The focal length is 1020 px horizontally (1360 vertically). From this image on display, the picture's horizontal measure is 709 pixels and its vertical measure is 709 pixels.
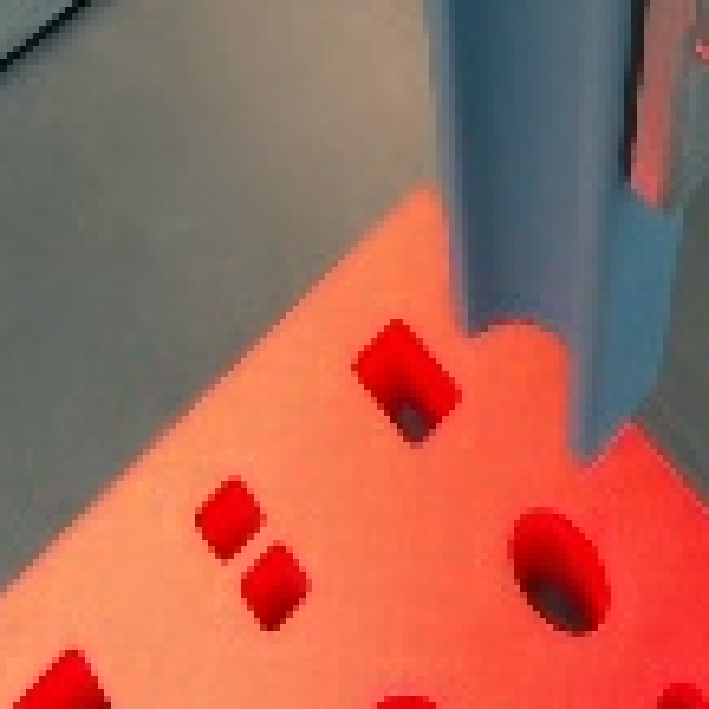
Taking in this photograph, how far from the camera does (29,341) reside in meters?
0.440

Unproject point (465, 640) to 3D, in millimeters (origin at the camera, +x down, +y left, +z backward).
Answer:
(68, -36, -326)

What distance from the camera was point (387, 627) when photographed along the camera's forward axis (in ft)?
1.084

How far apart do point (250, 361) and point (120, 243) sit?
11.1 centimetres

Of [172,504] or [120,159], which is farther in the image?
[120,159]

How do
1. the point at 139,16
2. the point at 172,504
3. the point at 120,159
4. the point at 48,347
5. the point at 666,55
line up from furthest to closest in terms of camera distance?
the point at 139,16, the point at 120,159, the point at 48,347, the point at 172,504, the point at 666,55

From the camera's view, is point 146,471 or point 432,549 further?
point 146,471

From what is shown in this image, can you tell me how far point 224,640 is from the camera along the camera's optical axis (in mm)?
335

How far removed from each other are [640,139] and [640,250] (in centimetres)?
3.0

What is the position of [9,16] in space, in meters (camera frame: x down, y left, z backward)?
(-0.120, 0.160, -0.494)

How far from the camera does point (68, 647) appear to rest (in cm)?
34.0

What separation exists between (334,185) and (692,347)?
0.539 ft

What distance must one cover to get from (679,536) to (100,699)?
0.647ft

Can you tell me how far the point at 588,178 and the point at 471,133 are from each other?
3.0 cm

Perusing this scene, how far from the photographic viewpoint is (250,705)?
327 millimetres

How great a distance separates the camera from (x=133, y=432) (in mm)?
420

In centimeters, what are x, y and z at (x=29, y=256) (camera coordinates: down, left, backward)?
(-3.2, 13.7, -45.6)

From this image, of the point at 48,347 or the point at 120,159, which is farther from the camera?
the point at 120,159

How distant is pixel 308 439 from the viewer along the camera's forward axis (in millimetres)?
358

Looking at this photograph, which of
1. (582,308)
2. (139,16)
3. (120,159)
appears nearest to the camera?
(582,308)

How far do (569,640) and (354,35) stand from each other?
25.5 centimetres

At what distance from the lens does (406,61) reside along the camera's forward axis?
47.6 centimetres

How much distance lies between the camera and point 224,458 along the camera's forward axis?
359 millimetres
